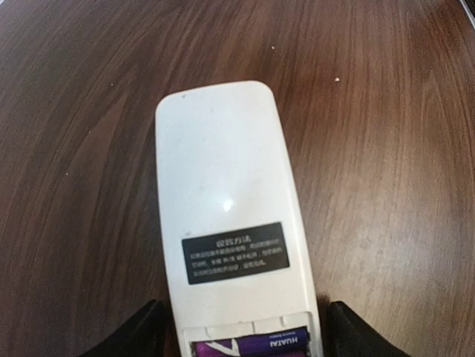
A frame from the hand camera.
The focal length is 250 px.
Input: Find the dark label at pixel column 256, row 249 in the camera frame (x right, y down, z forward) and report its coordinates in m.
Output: (0.004, 0.022, 0.086)
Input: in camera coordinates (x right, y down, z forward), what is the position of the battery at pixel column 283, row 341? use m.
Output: (0.015, 0.058, 0.080)
